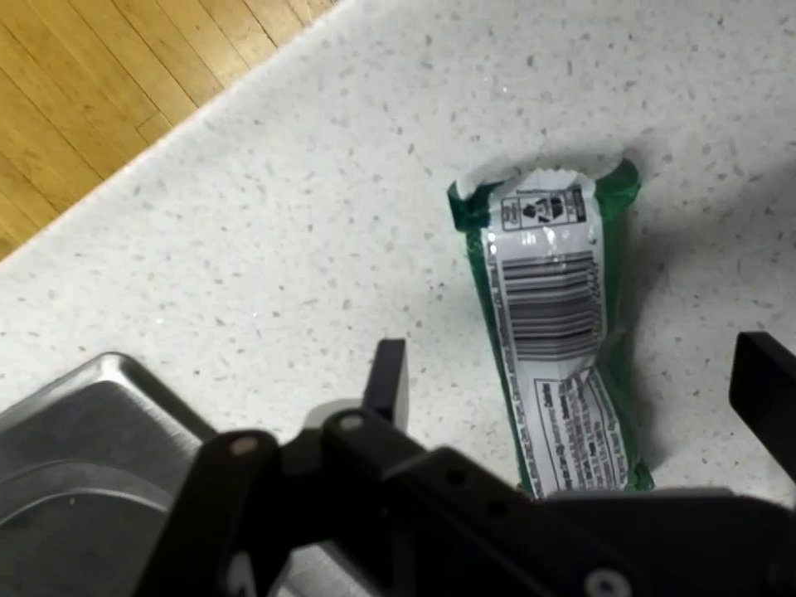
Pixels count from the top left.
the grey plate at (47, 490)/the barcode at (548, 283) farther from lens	The grey plate
